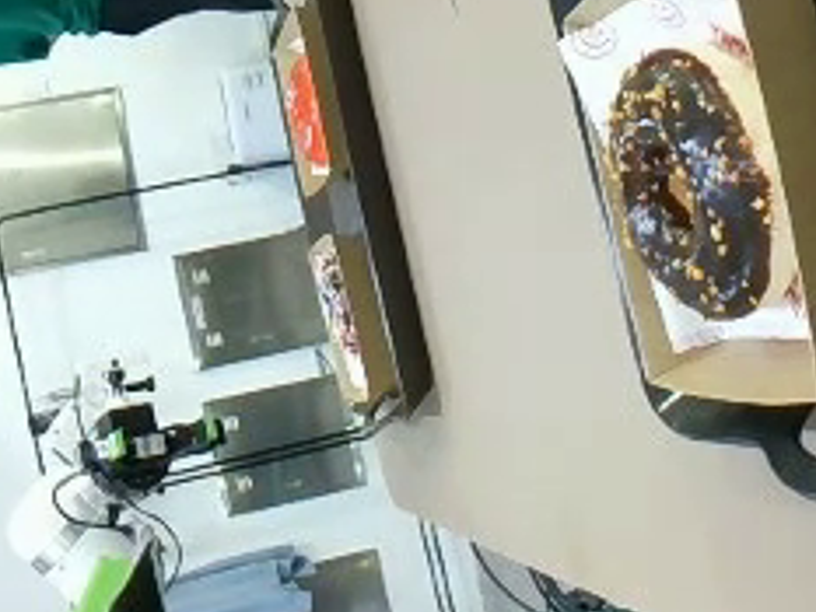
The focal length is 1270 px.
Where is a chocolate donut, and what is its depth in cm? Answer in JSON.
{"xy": [684, 162], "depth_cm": 41.1}
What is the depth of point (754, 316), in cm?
39.9
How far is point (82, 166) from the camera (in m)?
4.29
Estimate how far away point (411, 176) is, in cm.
91.2
